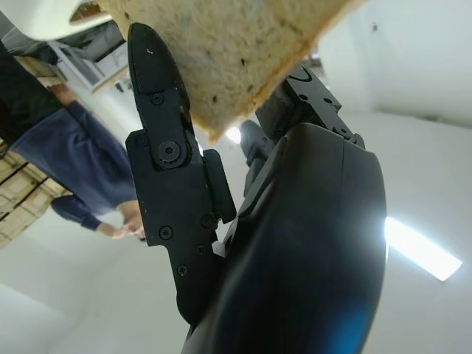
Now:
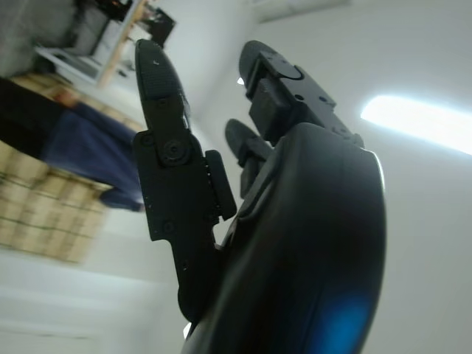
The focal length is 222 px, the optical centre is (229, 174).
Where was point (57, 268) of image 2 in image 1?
out of view
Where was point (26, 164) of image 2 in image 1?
out of view
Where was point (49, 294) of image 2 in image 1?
out of view
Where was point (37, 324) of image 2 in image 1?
out of view
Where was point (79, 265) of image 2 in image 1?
out of view
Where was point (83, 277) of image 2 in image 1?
out of view
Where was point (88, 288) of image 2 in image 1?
out of view
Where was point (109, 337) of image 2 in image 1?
out of view
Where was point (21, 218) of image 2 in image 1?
out of view
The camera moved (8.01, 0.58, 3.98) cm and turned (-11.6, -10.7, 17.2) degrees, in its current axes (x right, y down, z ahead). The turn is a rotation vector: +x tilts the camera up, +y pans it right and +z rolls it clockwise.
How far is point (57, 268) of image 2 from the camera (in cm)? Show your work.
Same point in image 1: out of view, so can't triangulate
Depth: about 297.9 cm
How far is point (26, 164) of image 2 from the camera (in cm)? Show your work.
Same point in image 1: out of view, so can't triangulate
Depth: about 250.3 cm
